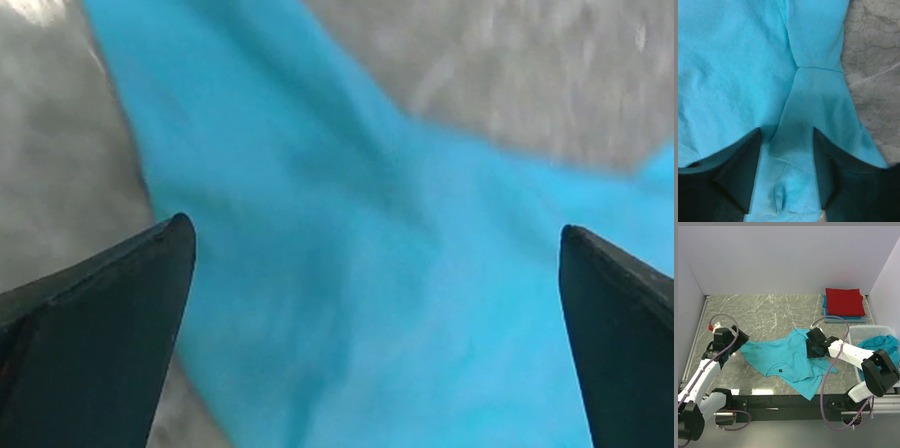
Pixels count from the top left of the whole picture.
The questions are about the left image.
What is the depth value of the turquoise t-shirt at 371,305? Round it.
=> Somewhere near 29 cm.
